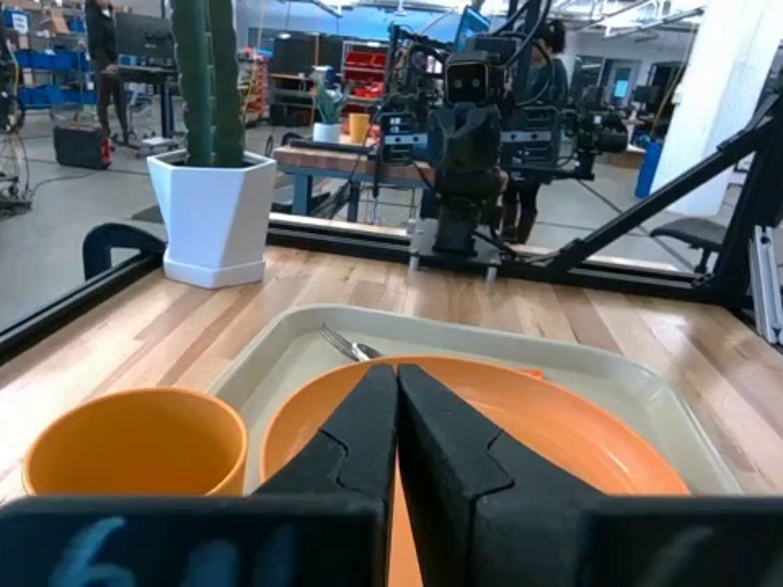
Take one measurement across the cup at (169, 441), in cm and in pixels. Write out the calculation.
Real size ≈ 7.7 cm
Edges: (35, 441), (247, 441)
Apparent size = 247 - 35 = 212 px
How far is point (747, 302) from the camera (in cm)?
67.1
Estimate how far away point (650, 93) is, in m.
4.025
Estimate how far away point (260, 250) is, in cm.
63.1
